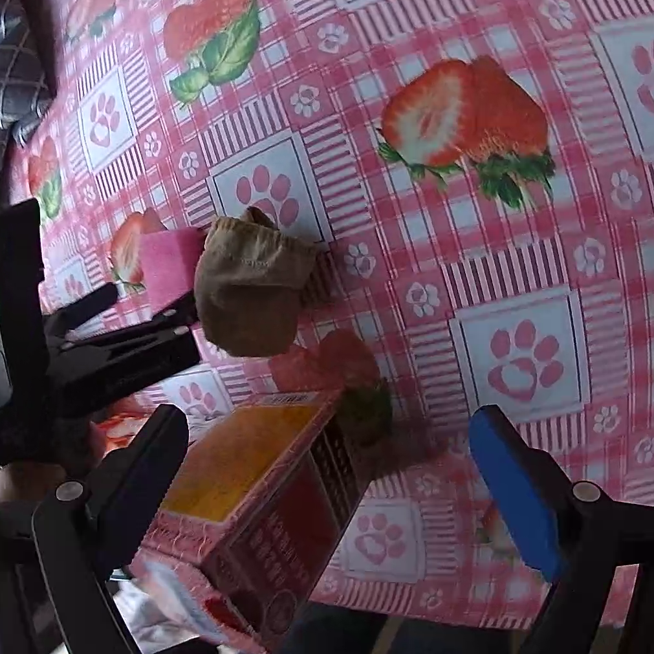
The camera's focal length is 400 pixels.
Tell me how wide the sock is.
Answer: 6.3 centimeters.
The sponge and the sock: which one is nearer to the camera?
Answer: The sock.
